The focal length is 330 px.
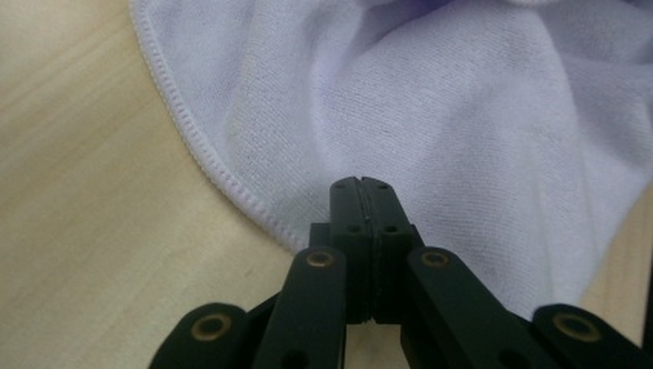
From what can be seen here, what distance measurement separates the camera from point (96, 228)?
0.333ft

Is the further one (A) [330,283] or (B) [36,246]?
(B) [36,246]

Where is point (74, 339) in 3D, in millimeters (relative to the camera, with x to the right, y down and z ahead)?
(-68, 42, 89)

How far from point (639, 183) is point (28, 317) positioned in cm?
24.3

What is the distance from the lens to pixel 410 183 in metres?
0.112

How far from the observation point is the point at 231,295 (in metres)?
0.102

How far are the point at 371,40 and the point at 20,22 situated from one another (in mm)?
135

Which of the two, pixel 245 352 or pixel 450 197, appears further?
pixel 450 197

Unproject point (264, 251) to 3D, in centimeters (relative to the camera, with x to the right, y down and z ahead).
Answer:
(-1.7, 1.9, 9.2)

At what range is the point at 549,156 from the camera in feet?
0.417

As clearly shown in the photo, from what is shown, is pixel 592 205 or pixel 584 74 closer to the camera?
pixel 592 205

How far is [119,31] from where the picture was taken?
131 millimetres

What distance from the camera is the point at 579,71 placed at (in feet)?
0.565

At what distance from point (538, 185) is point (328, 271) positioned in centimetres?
9.0

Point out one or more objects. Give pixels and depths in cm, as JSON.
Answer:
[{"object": "cloth", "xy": [462, 116], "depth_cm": 12.8}]

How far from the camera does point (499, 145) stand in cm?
11.3

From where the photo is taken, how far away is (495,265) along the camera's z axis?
0.095 metres

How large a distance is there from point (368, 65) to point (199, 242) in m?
0.093
